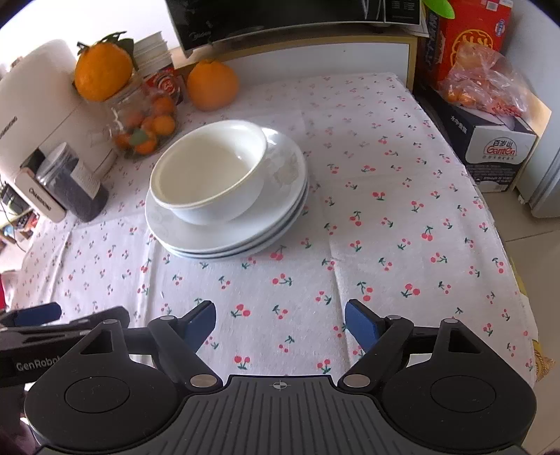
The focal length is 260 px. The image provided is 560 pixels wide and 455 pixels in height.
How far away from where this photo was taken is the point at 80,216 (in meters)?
0.318

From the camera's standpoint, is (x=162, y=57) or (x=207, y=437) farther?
(x=162, y=57)

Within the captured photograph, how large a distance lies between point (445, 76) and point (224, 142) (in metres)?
0.626

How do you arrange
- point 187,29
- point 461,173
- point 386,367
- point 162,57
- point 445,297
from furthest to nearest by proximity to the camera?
point 162,57, point 187,29, point 461,173, point 445,297, point 386,367

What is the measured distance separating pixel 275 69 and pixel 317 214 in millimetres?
362

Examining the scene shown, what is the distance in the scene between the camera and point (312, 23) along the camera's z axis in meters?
0.327

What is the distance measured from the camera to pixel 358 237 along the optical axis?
24.1 cm

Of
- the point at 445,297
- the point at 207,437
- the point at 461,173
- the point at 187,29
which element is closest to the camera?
the point at 207,437

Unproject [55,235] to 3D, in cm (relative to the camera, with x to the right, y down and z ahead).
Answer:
(-40.1, -1.1, 33.8)

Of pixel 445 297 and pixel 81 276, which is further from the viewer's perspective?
pixel 81 276

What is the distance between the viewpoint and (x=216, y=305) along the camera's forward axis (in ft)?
0.748

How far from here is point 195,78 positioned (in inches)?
14.30

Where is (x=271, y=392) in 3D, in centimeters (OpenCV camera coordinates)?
(-0.2, 3.5, 5.4)

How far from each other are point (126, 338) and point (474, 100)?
27.58 inches

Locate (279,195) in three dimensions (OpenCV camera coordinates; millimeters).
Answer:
(-1, -42, 234)

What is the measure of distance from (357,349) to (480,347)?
0.135 meters

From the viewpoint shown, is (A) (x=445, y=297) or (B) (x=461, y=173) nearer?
(A) (x=445, y=297)

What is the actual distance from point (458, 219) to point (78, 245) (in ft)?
1.632

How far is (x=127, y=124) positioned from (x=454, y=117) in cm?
68.2

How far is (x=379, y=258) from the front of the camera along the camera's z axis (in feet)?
0.743

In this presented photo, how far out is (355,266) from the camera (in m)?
0.227

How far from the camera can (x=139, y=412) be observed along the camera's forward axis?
0.042m

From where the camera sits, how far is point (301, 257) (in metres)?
0.241
